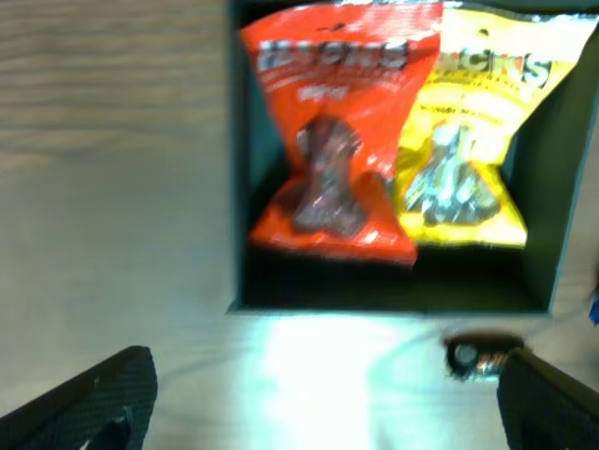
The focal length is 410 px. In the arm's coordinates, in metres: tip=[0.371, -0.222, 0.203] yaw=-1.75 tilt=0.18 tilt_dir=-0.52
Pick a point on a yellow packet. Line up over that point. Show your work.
Yellow packet: at (511, 51)
Going straight down, the gripper lands at: (306, 209)
Offset right in the image ≈ 0.116 m
Offset up in the image ≈ 0.090 m
Image right, in the arm's axes = (cos(yaw), sin(yaw)) = (cos(-1.75), sin(-1.75)) = (-0.178, -0.984)
Image up, in the arm's axes = (-sin(yaw), cos(yaw)) = (0.984, -0.178)
Move = offset right · image right + offset up · image up = 0.116 · (-0.178, -0.984) + 0.090 · (0.984, -0.178) = (0.068, -0.130) m
New position = tip + move = (0.371, -0.222) + (0.068, -0.130) = (0.439, -0.352) m
Distance to move = √(0.068² + (-0.130)²) = 0.147 m
Lined up before moving (within 0.02 m)? 0.147 ≥ 0.02, so no
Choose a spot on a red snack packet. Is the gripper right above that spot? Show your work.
Red snack packet: at (343, 56)
Going straight down, the gripper lands at: (306, 209)
Offset right in the image ≈ 0.021 m
Offset up in the image ≈ 0.086 m
Image right, in the arm's axes = (cos(yaw), sin(yaw)) = (cos(-1.75), sin(-1.75)) = (-0.178, -0.984)
Image up, in the arm's axes = (-sin(yaw), cos(yaw)) = (0.984, -0.178)
Move = offset right · image right + offset up · image up = 0.021 · (-0.178, -0.984) + 0.086 · (0.984, -0.178) = (0.081, -0.036) m
New position = tip + move = (0.371, -0.222) + (0.081, -0.036) = (0.452, -0.258) m
Distance to move = √(0.081² + (-0.036)²) = 0.089 m
Lined up (within 0.02 m)? 0.089 ≥ 0.02, so no
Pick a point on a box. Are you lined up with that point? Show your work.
Box: at (483, 280)
Going straight down, the gripper lands at: (306, 209)
Offset right in the image ≈ 0.126 m
Offset up in the image ≈ -0.058 m
Image right, in the arm's axes = (cos(yaw), sin(yaw)) = (cos(-1.75), sin(-1.75)) = (-0.178, -0.984)
Image up, in the arm's axes = (-sin(yaw), cos(yaw)) = (0.984, -0.178)
Move = offset right · image right + offset up · image up = 0.126 · (-0.178, -0.984) + (-0.058) · (0.984, -0.178) = (-0.080, -0.114) m
New position = tip + move = (0.371, -0.222) + (-0.080, -0.114) = (0.291, -0.336) m
Distance to move = √((-0.080)² + (-0.114)²) = 0.139 m
Lined up (within 0.02 m)? 0.139 ≥ 0.02, so no
